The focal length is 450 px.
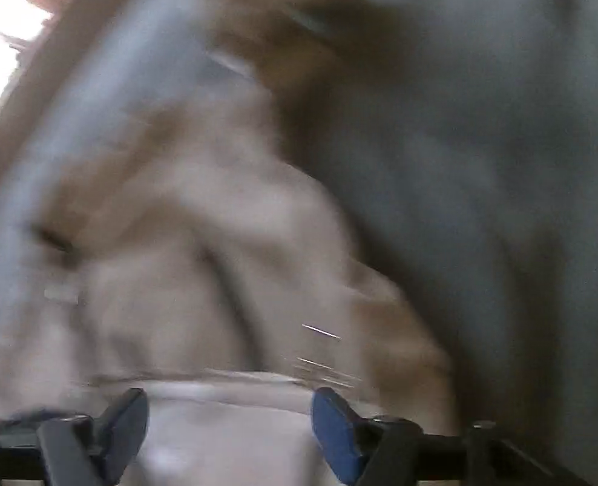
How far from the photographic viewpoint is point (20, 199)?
2.794 feet

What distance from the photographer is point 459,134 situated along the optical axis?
0.236 meters

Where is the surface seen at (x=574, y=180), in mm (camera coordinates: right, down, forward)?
(132, -32, 185)

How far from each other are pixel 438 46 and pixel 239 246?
19.4 cm

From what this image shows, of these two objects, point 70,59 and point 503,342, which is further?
point 70,59

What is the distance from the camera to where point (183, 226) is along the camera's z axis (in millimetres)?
351

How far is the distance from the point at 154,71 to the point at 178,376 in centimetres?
46.9

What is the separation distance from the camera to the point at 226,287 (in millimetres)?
296

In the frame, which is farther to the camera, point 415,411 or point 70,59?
point 70,59

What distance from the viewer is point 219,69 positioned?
0.448 meters

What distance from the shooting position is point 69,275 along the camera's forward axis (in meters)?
0.479

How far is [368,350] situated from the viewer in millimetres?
194

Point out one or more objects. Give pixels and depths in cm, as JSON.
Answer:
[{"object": "bed cover", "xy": [537, 116], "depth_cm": 20.9}, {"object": "jacket", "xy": [223, 262], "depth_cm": 30.8}]

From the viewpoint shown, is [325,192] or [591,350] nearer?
[591,350]

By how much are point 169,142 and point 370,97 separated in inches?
8.00

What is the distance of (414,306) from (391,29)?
215 mm

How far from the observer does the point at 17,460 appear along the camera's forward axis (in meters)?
0.068

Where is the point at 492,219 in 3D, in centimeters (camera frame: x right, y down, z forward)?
(9.5, -1.3, 20.5)
